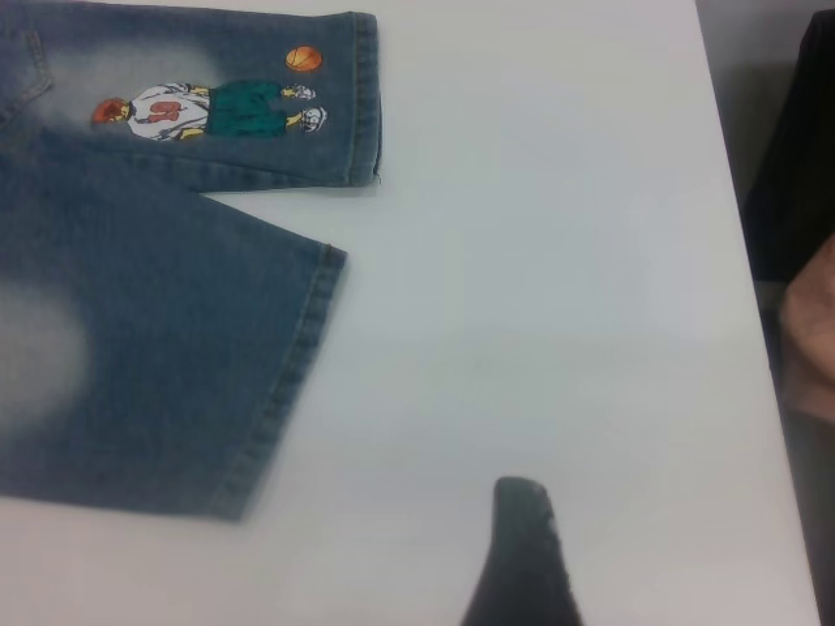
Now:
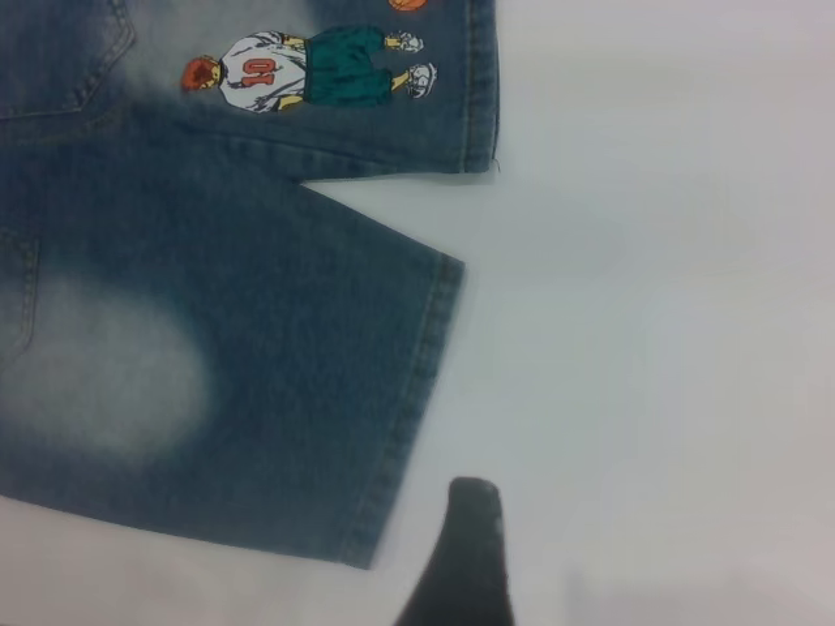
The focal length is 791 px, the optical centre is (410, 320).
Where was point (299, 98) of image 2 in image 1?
[200, 130]
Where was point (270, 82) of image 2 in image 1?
[175, 119]
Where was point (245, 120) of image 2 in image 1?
[149, 145]
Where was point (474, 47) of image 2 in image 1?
[360, 96]
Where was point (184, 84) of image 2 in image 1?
[94, 118]
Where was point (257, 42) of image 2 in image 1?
[165, 90]
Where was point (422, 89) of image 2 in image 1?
[313, 125]
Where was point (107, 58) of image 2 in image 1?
[23, 96]
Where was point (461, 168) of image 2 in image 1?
[346, 183]
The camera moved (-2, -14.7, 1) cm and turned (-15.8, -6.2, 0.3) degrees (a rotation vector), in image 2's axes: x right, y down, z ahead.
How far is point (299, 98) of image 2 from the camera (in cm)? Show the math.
Same point in image 1: (200, 130)
Lens distortion: small
Without the rotation = (200, 130) rotated by (15.8, 6.2, -0.3) degrees = (270, -115)
Shift in y = -115 - 98 = -213 px
Pixels from centre = -115 - 320 = -435 px
Depth = (focal length * move down - pixels from centre * move ahead) / shift = (791 * (-14.7) - (-435) * 1) / (-213) = (-11627.7 - (-435)) / (-213) = -11192.7 / (-213) = 52.5 cm
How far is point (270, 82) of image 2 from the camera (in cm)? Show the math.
Same point in image 1: (175, 119)
Lens distortion: small
Without the rotation = (175, 119) rotated by (15.8, 6.2, -0.3) degrees = (243, -127)
Shift in y = -127 - 82 = -209 px
Pixels from centre = -127 - 320 = -447 px
Depth = (focal length * move down - pixels from centre * move ahead) / shift = (791 * (-14.7) - (-447) * 1) / (-209) = (-11627.7 - (-447)) / (-209) = -11180.7 / (-209) = 53.5 cm
